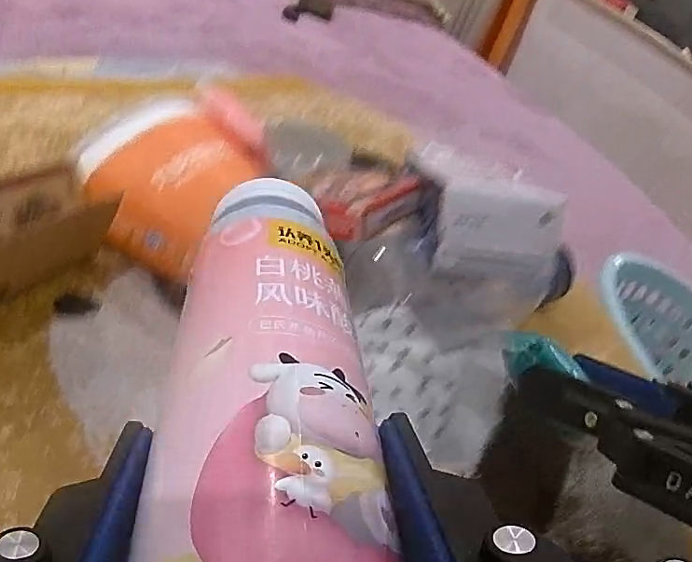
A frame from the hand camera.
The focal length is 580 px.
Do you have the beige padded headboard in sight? No.
